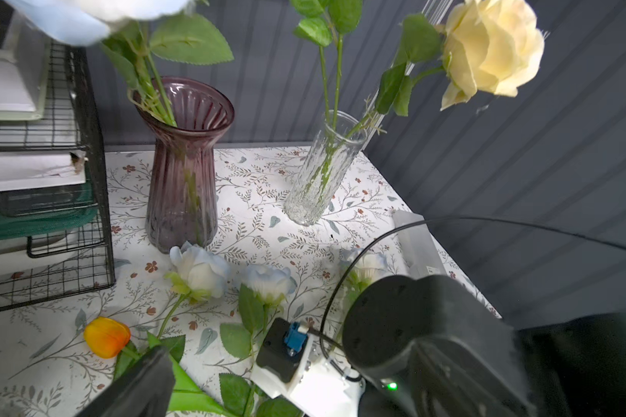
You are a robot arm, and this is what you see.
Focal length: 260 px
- Along the approach vector, what's the offset from the TCP to the orange bud?
1: 126 mm
2: 595 mm
3: 58 mm
4: 274 mm
- 1: 126 mm
- In which lateral direction, left or right, does the orange bud sit relative to the gripper?
1: right
2: left
- 2: left
